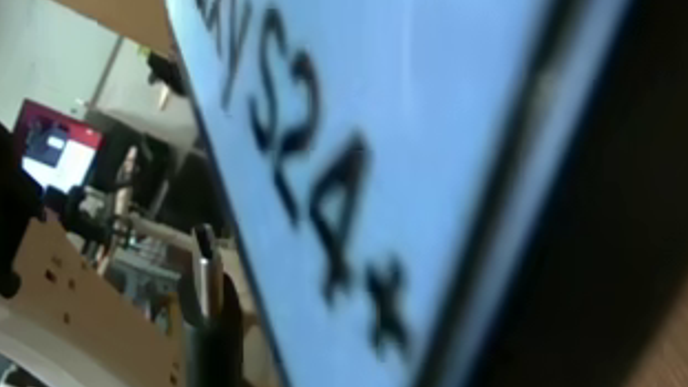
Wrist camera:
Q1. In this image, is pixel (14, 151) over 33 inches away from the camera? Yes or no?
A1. no

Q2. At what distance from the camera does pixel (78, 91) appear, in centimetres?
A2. 346.3 centimetres

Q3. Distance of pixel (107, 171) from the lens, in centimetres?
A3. 285.4 centimetres

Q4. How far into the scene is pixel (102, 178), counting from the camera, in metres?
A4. 2.815 metres

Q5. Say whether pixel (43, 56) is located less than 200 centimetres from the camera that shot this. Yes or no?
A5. no

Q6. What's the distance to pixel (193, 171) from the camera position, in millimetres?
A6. 3588 millimetres

